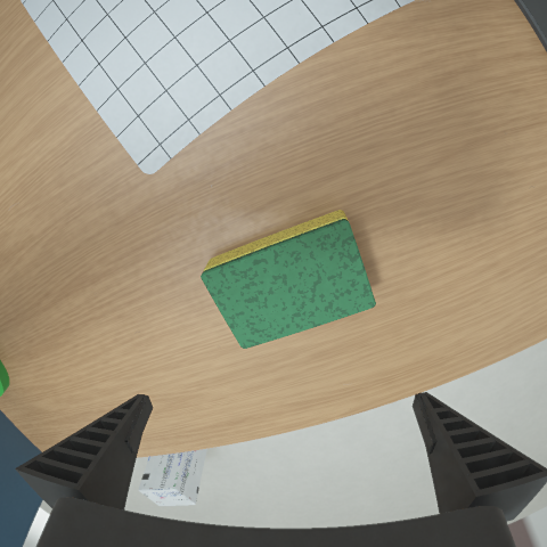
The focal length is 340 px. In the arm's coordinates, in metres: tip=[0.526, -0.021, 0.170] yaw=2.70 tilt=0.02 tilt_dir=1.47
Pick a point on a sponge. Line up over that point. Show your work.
Sponge: pixel (290, 280)
Where the gripper would land: (285, 277)
Offset right in the picture ≈ 0.003 m
Offset up in the picture ≈ -0.002 m
Picture right, in the arm's axes = (cos(yaw), sin(yaw)) = (cos(2.70), sin(2.70)) = (-0.904, 0.427)
Picture up, in the arm's axes = (-sin(yaw), cos(yaw)) = (-0.427, -0.904)
Move = offset right × picture right + offset up × picture up = 0.003 × (-0.904, 0.427) + (-0.002) × (-0.427, -0.904) = (-0.002, 0.003) m
Goal = tip + move = (0.526, -0.021) + (-0.002, 0.003) = (0.524, -0.018) m
Length of the move = √((-0.002)² + 0.003²) = 0.004 m
Already lined up (within 0.02 m)? 0.004 < 0.02, so yes
